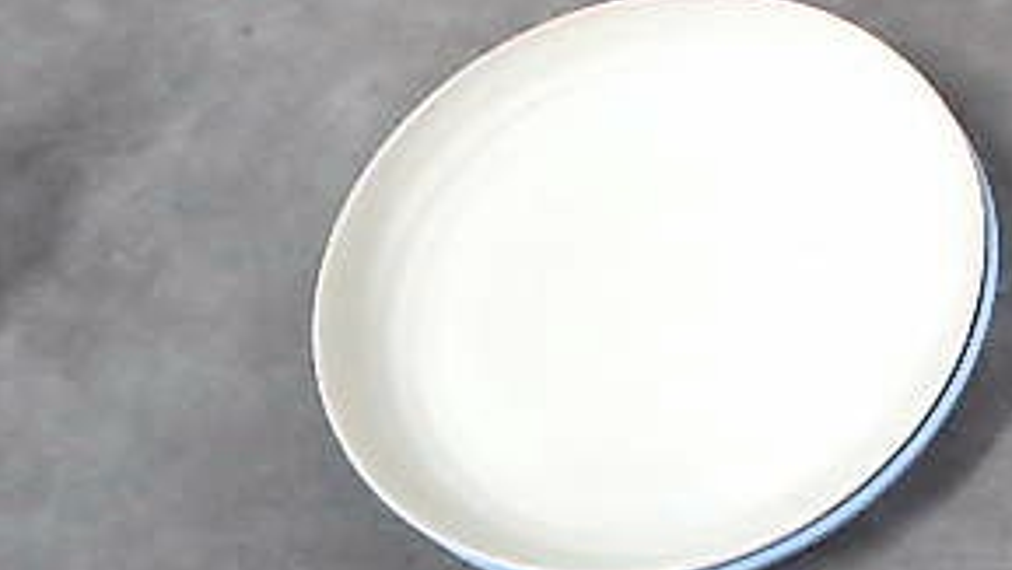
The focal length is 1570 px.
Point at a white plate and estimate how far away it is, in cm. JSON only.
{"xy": [656, 281], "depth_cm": 48.4}
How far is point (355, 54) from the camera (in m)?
0.588
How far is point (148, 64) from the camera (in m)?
0.615
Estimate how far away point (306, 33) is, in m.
0.601
